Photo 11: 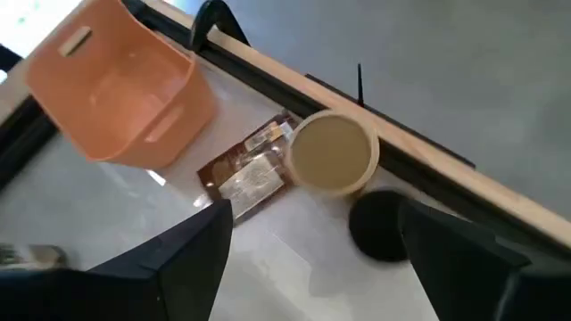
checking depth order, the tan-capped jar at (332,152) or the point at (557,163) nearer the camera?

tan-capped jar at (332,152)

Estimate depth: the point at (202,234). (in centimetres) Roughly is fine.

8

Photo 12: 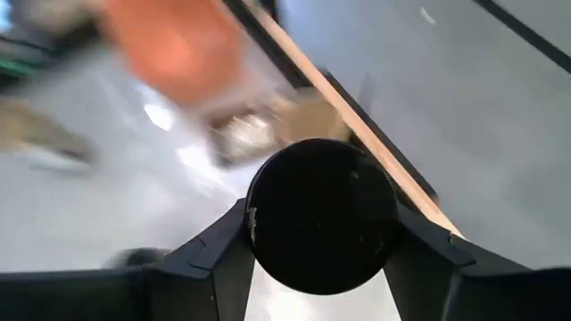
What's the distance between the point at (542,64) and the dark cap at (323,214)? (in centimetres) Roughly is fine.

176

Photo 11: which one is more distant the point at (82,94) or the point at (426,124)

point at (426,124)

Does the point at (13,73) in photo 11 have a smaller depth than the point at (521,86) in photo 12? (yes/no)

Yes

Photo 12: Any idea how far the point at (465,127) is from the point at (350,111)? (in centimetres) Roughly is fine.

113

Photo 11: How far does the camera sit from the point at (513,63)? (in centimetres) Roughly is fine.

117

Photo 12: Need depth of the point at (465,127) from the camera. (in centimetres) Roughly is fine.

127

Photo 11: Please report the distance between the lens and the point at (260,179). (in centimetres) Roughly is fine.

30

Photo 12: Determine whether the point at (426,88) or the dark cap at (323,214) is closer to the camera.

dark cap at (323,214)

